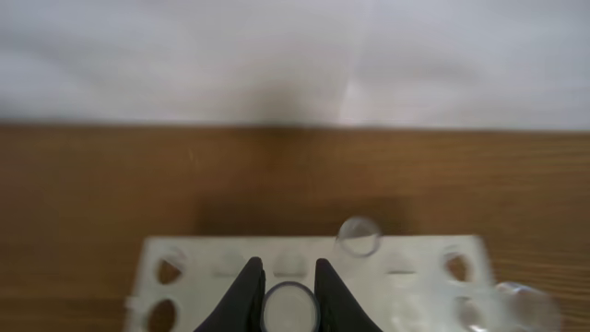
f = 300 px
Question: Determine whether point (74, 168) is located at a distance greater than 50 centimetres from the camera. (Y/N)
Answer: N

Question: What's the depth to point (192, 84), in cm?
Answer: 26.8 centimetres

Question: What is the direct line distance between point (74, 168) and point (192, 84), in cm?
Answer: 14.2 centimetres

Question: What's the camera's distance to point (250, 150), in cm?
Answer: 29.8 centimetres

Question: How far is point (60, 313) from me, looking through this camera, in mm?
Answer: 223 millimetres

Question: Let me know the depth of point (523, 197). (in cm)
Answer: 27.6 centimetres

